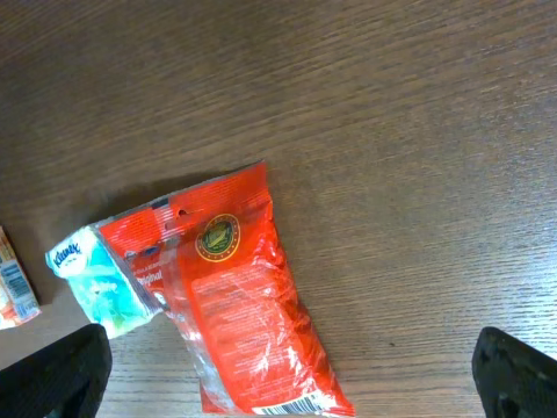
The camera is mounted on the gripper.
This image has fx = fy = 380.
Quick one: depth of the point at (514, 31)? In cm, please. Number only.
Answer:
16.6
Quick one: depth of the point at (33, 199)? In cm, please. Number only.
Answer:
28.5
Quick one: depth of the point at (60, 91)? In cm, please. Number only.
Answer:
25.1
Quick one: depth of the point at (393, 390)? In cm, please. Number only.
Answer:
23.7
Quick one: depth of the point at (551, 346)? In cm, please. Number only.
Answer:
19.9
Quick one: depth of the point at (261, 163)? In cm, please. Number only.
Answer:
22.0
